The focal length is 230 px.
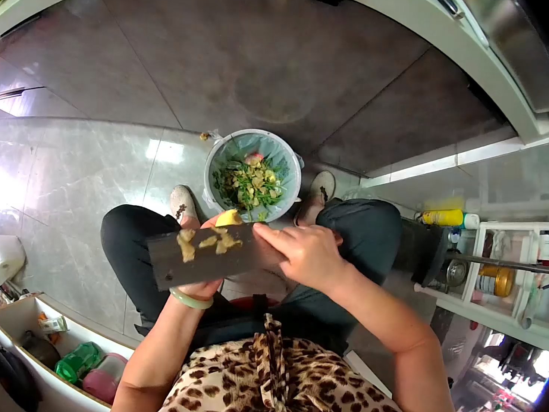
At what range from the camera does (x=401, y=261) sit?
99.5cm

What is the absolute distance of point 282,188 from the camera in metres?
0.713

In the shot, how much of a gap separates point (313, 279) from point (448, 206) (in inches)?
35.58

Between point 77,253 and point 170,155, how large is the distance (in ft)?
2.070

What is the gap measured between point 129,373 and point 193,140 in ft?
2.649

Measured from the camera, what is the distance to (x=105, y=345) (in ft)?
2.191

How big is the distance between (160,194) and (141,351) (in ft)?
2.134

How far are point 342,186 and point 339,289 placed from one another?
67.2cm

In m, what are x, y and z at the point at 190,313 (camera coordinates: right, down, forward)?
(-0.125, 0.167, 0.308)

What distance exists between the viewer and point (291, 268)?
11.98 inches

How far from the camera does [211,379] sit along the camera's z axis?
21.8 cm

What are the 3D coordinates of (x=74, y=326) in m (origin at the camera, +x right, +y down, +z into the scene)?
(-0.883, 0.557, 0.628)

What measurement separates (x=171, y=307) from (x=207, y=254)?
0.381ft

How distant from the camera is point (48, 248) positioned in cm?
69.0

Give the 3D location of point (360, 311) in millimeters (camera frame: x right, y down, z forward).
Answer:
(134, 155, 304)

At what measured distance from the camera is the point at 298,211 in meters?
0.862

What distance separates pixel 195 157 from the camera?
32.36 inches

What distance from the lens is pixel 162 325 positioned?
10.98 inches
